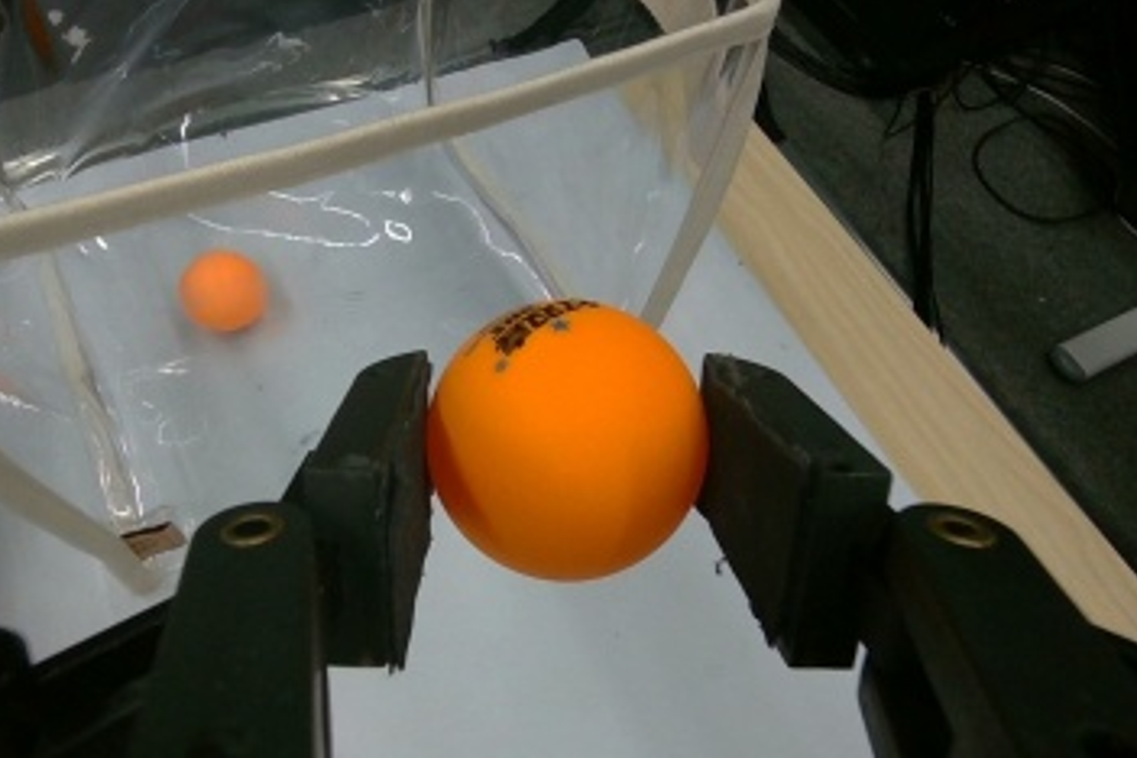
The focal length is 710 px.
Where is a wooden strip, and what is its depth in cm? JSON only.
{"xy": [970, 464], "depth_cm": 38.5}
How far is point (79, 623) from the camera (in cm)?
29.0
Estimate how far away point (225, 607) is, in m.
0.06
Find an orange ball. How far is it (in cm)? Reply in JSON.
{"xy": [568, 429], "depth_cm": 7.9}
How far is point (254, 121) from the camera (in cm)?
40.9
